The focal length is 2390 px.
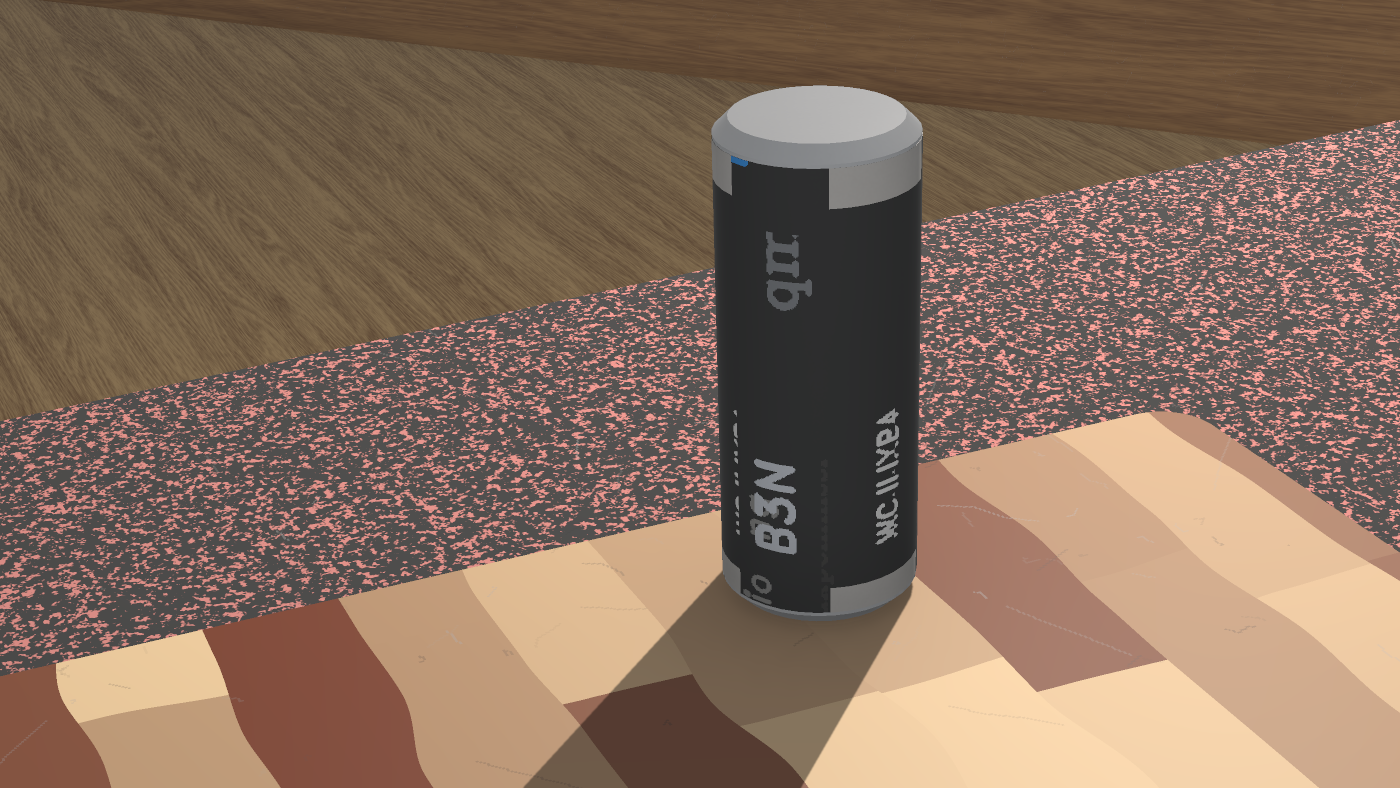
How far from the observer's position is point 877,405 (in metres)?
0.607

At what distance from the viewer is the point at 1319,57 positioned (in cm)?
364.7

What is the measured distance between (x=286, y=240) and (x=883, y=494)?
2.937m

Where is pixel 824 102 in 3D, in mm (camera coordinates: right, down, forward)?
(32, -74, 605)

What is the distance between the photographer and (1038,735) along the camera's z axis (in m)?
0.583

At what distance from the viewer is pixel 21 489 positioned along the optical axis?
72.2cm

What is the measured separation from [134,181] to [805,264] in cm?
327.3

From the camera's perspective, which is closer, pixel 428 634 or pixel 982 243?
pixel 428 634

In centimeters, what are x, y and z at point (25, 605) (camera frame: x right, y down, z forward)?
(-18.6, 5.8, 65.9)

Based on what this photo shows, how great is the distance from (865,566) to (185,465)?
230 mm

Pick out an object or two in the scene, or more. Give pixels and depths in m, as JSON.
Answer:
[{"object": "can", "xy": [818, 347], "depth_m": 0.596}]

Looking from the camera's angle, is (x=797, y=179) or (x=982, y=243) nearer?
(x=797, y=179)

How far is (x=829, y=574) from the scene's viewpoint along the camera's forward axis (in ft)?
2.047

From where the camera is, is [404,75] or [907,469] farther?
[404,75]

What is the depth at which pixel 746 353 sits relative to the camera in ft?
1.986

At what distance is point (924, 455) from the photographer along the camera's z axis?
0.727 metres

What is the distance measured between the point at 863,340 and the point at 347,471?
0.658ft

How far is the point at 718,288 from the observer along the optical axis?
2.002 ft
